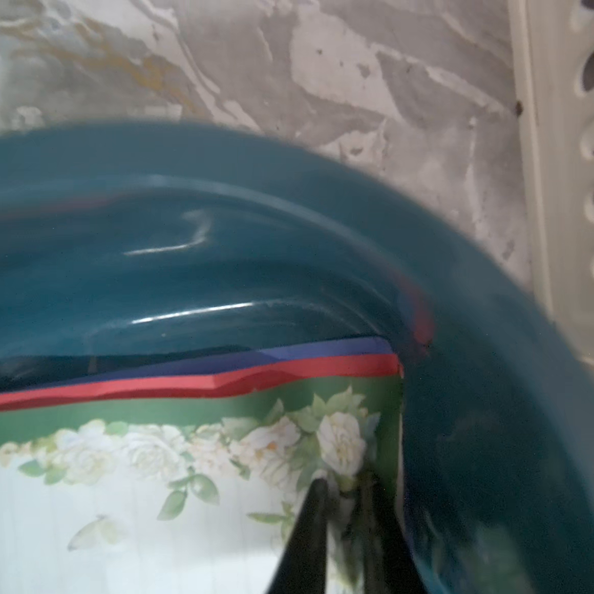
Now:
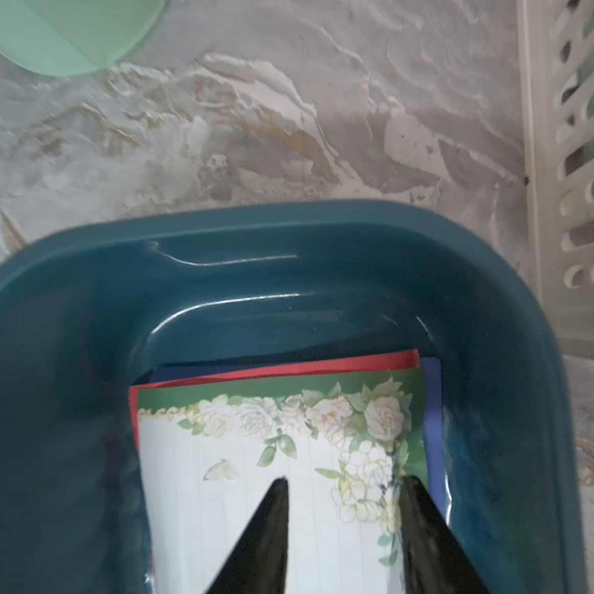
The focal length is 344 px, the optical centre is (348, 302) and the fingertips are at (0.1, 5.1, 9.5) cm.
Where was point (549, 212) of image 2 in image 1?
[560, 156]
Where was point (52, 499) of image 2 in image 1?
out of view
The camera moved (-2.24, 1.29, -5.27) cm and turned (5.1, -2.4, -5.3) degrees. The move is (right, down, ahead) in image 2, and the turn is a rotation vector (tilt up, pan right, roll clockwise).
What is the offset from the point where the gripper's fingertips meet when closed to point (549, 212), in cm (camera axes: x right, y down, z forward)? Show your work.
Match in image 1: (560, 156)
Lens distortion: small
With the camera's turn undone = (560, 156) rotated by (-5.1, 2.4, 5.3) degrees = (585, 208)
Shift in x = 585 − 549 = 36 px
Pixels from centre = 585 − 348 = 237 px
Depth = (focal length × move right − pixels from centre × move ahead) / shift = (344 × (-2.24) − 237 × (-5.27)) / 36 = (-770.56 − (-1248.99)) / 36 = 478.43 / 36 = 13.3 cm
Right of the camera ≈ 7.8 cm
Down from the camera ≈ -3.3 cm
From the fingertips = (right, down, depth) − fingertips = (7.8, -3.3, 13.3) − (0.1, 5.1, 9.5) = (7.7, -8.4, 3.8) cm
Between the fingers? no
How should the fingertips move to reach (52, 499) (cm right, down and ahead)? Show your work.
Match in image 1: out of view, so can't triangulate
Depth ≈ 11.8 cm
Right of the camera ≈ -10.2 cm
Down from the camera ≈ 6.3 cm
From the fingertips = (right, down, depth) − fingertips = (-10.2, 6.3, 11.8) − (0.1, 5.1, 9.5) = (-10.3, 1.2, 2.3) cm
Between the fingers? no
